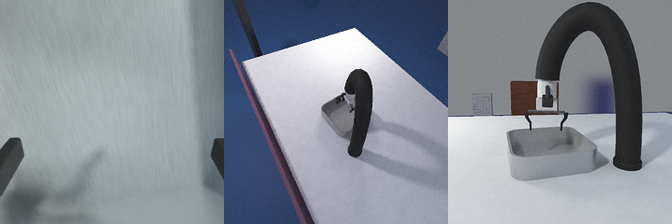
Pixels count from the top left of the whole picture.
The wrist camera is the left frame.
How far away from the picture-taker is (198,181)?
0.253 meters

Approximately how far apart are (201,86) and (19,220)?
0.224m

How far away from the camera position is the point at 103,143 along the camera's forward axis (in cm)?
23.0

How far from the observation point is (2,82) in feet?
0.665

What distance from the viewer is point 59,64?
19.5 cm

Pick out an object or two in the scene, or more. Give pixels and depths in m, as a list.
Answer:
- bin [121, 89]: 0.205 m

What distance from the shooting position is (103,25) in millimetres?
180

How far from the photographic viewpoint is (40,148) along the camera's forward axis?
0.234 metres

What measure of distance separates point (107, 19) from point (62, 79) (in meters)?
0.064

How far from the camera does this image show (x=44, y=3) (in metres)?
0.174

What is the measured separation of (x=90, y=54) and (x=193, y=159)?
0.151 m

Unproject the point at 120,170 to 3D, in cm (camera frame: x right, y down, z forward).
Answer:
(1.0, 6.1, 24.6)

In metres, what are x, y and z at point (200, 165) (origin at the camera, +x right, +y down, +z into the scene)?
(0.095, 0.057, 0.243)

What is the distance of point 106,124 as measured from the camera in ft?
0.726
